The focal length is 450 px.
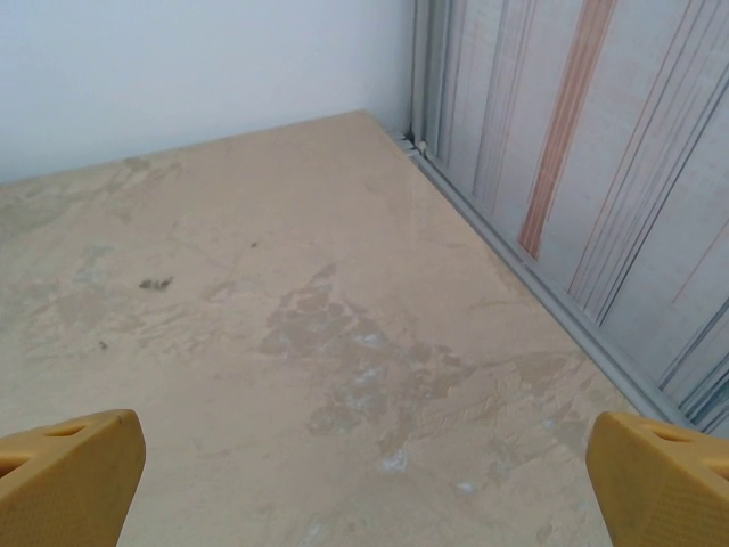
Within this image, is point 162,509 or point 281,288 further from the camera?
point 281,288

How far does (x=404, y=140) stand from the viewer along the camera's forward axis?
0.65 meters

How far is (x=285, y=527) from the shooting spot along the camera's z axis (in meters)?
0.27

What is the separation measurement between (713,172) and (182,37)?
1.832ft

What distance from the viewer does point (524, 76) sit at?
1.442 feet

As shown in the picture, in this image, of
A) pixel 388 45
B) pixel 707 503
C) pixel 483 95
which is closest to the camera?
pixel 707 503

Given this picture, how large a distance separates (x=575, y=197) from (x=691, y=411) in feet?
0.66

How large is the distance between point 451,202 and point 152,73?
40.4 cm

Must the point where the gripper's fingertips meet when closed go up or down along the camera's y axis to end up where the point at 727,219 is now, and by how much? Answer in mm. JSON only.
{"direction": "up", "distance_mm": 67}

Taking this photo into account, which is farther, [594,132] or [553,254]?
[553,254]

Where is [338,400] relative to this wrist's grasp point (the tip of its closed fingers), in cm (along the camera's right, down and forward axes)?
(-1.8, 6.1, 23.6)

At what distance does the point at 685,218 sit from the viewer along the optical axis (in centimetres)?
31.7

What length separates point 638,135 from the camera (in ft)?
1.10

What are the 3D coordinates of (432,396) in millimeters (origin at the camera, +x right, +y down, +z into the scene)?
(52, 92, 330)

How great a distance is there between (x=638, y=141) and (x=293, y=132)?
17.19 inches

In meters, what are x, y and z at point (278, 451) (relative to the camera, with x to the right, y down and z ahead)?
(-0.057, 0.123, 0.304)

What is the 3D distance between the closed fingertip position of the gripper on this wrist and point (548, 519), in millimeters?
236

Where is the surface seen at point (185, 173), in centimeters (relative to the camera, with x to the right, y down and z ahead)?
(-22.3, -12.2, 56.5)

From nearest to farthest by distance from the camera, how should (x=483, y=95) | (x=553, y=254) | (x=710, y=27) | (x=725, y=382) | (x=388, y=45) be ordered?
(x=710, y=27) < (x=725, y=382) < (x=553, y=254) < (x=483, y=95) < (x=388, y=45)

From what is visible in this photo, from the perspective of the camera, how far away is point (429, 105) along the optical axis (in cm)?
63.6

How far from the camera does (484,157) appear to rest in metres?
0.54

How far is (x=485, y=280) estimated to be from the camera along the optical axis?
16.22 inches

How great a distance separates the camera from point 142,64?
54.6 centimetres

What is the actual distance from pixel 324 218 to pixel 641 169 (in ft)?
0.97

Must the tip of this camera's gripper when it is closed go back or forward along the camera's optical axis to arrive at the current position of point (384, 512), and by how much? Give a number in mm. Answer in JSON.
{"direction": "forward", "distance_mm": 180}

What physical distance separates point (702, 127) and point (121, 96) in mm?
605
